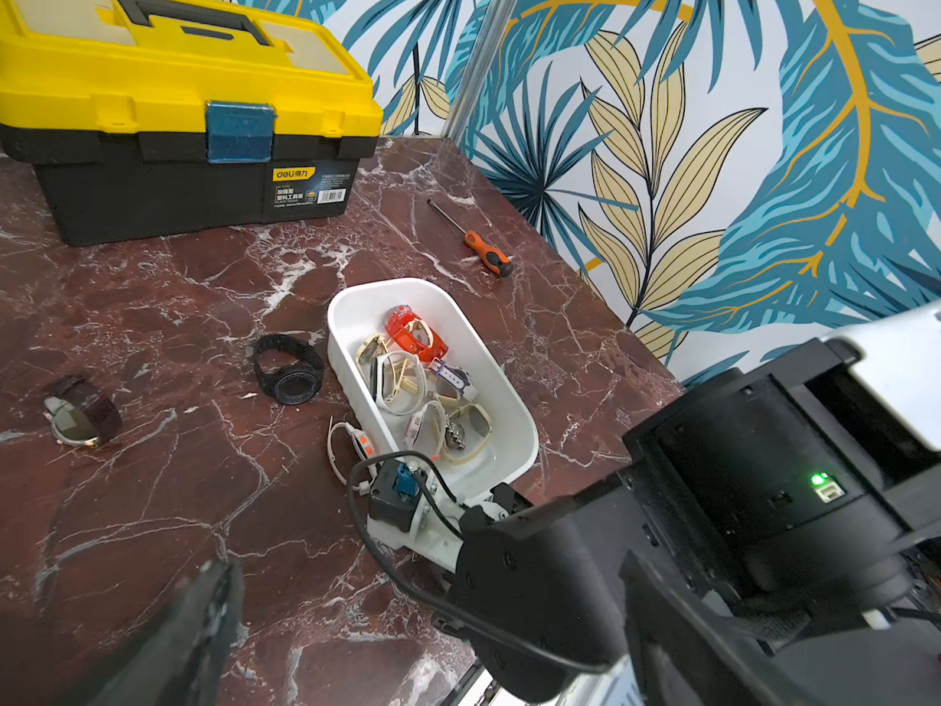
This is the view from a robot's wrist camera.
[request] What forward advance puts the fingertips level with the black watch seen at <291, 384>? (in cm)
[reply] 26.3
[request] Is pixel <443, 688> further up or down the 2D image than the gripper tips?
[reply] down
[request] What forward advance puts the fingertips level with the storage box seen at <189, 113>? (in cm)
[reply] 35.1
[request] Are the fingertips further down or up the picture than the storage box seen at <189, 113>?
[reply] down
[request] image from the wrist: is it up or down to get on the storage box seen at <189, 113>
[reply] up
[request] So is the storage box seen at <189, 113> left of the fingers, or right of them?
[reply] left
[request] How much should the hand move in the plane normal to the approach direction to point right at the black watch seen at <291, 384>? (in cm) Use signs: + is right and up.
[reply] -13.3, -11.1
